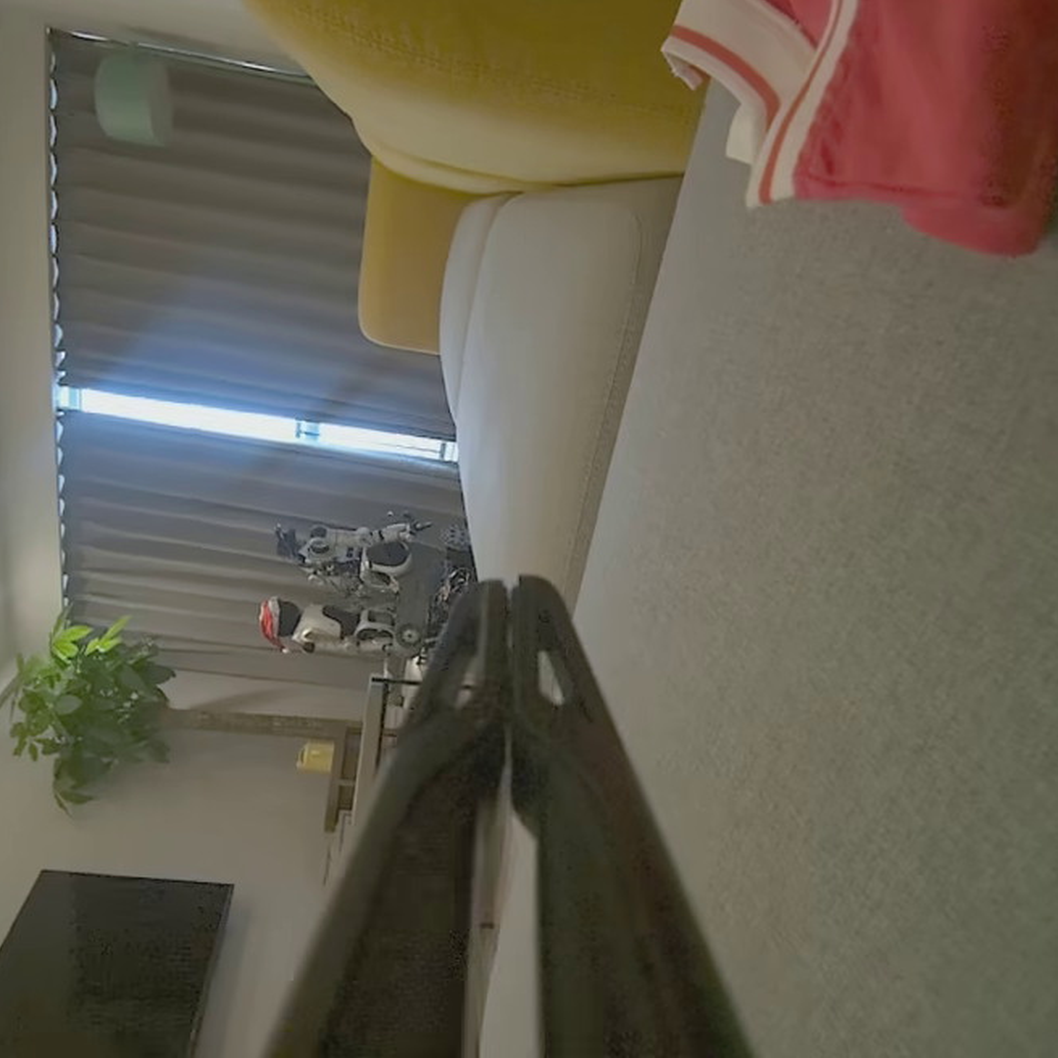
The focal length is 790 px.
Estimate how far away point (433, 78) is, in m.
0.530
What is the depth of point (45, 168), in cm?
334.0
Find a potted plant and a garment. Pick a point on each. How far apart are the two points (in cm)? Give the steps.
Potted plant: pixel (87, 692), depth ≈ 339.7 cm
Garment: pixel (905, 23), depth ≈ 13.3 cm
Gap across the image ≈ 199.2 cm
Depth gap = 339.7 - 13.3 = 326.4 cm
Total distance = √(gap across the image² + depth gap²) = √(199.2² + 326.4²) = 382.4 cm
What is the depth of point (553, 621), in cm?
9.6
